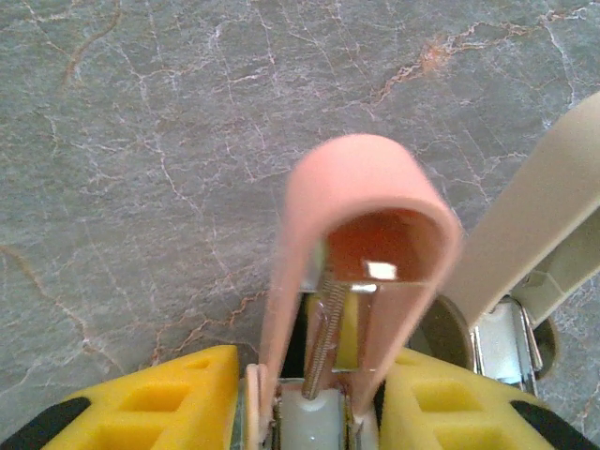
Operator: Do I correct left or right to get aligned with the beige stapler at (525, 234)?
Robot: Right
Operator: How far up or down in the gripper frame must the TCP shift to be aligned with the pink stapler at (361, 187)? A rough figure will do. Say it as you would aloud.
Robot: Up by two inches
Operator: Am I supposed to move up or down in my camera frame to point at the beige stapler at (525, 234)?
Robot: Up
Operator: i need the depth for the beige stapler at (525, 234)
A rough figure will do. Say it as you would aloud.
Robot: Three inches
